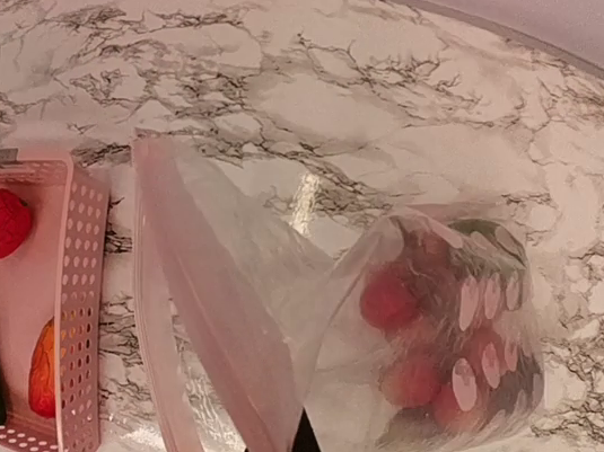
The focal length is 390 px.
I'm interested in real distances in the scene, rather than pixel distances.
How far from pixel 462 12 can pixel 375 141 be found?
0.206 m

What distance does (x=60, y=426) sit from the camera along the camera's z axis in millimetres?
232

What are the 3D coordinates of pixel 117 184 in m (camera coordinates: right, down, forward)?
(-0.176, -0.040, 0.344)

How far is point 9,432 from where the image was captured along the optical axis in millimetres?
285

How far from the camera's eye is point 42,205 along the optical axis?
0.338 m

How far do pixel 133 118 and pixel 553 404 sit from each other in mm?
522

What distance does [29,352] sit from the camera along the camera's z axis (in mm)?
317

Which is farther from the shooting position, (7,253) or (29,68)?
(29,68)

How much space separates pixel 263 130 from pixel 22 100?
297 mm

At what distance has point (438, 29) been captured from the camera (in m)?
0.368

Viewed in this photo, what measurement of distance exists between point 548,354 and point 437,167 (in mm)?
221

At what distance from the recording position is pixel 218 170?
34.6 cm

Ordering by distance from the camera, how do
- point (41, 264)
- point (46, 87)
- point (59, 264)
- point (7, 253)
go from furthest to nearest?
point (46, 87), point (41, 264), point (7, 253), point (59, 264)

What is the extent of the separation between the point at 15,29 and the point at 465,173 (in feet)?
1.885

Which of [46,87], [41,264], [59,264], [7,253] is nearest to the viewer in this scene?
[59,264]

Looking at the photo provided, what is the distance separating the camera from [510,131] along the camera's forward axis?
354mm

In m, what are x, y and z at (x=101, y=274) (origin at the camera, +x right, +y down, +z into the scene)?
(-0.185, 0.045, 0.326)

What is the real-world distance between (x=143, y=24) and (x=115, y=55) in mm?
48

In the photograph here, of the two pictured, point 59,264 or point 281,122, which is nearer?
point 59,264

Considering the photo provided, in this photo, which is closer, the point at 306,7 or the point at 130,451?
the point at 130,451

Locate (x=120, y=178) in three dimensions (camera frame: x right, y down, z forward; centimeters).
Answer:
(-17.4, -4.6, 34.5)

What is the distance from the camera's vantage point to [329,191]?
1.129 ft

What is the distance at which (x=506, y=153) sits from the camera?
1.151 feet
